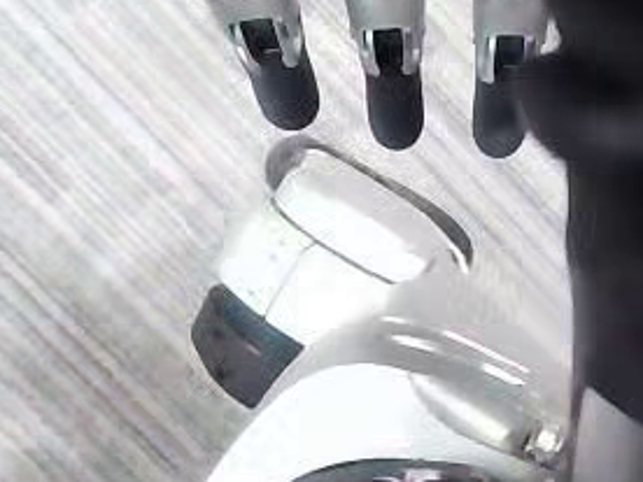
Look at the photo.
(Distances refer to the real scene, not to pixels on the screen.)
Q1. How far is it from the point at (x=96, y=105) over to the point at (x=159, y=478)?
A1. Approximately 31.6 cm.

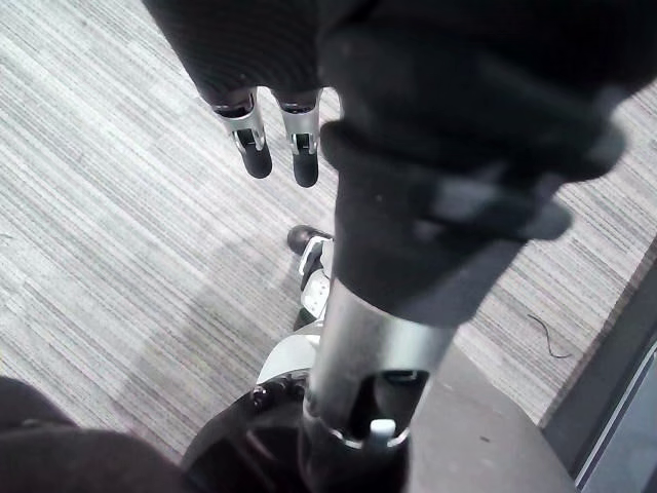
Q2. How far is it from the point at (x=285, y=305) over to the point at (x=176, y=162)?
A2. Approximately 35.8 cm.

